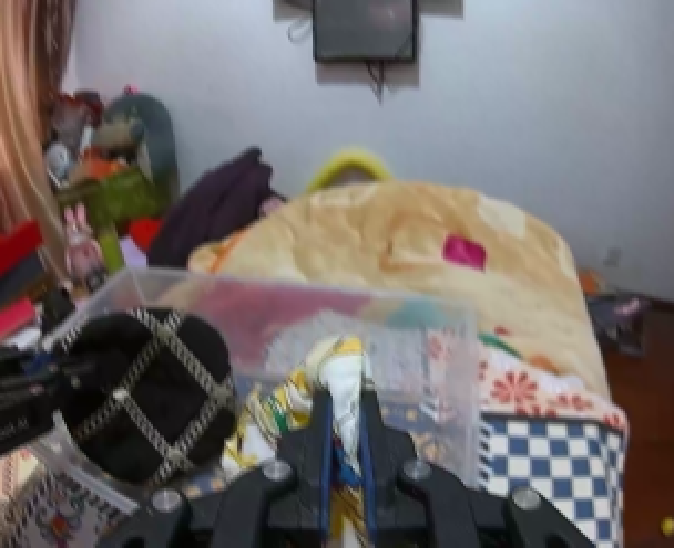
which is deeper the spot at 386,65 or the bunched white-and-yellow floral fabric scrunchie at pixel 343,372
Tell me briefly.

The spot at 386,65, by depth.

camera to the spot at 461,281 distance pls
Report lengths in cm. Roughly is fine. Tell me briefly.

About 55 cm.

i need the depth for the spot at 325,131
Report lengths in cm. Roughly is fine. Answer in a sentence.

The depth is 143 cm.

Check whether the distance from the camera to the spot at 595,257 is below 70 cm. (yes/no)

no

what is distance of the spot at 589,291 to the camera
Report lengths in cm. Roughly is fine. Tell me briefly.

Roughly 112 cm.

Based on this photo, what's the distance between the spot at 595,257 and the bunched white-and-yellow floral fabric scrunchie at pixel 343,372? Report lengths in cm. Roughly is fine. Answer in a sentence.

That's roughly 177 cm.

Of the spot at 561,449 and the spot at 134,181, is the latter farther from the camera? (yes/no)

yes

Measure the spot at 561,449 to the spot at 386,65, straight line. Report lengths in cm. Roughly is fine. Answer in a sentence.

It comes to 142 cm.

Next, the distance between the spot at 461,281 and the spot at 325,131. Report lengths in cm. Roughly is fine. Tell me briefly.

Somewhere around 110 cm.

